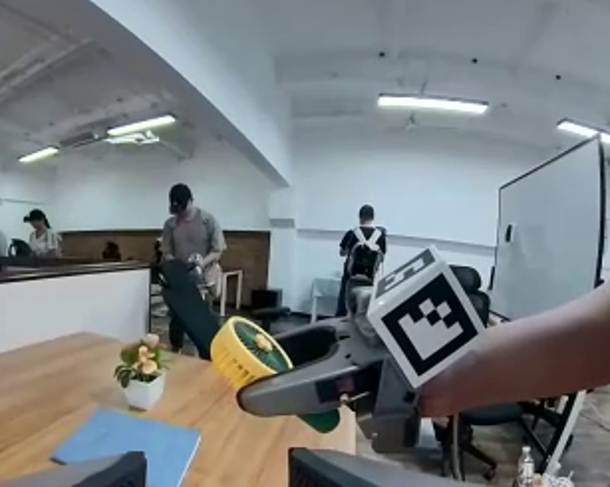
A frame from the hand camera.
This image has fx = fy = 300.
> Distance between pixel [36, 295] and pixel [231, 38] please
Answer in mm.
around 2560 mm
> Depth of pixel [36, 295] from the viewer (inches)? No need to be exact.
around 28 in
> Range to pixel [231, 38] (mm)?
around 2379 mm
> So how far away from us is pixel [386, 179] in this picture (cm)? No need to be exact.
around 461 cm
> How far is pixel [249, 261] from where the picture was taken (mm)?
around 4749 mm
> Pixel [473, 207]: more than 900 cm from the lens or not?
no
